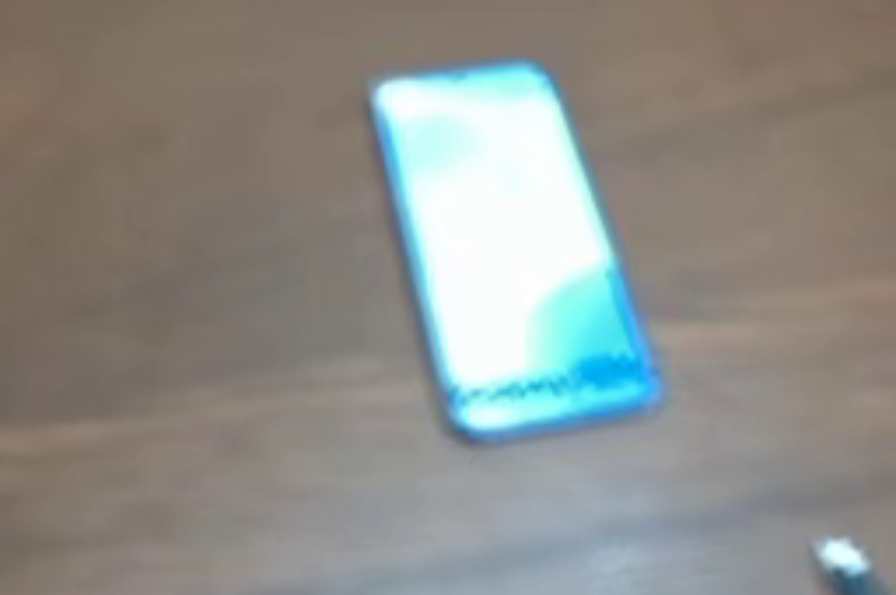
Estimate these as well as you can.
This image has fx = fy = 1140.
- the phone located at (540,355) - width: 0.078 m
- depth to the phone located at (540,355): 0.408 m
